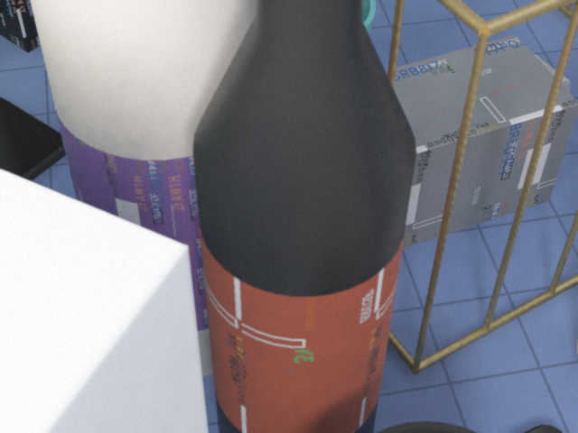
[request] The spot at pixel 133,358 and the spot at pixel 571,151: which one is nearer to the camera?
[reply] The spot at pixel 133,358
[request] The spot at pixel 153,266 and the spot at pixel 159,124: which one is nearer to the camera?
[reply] The spot at pixel 153,266
[request] The spot at pixel 352,397 and the spot at pixel 401,174: which one is nearer to the camera?
[reply] The spot at pixel 401,174
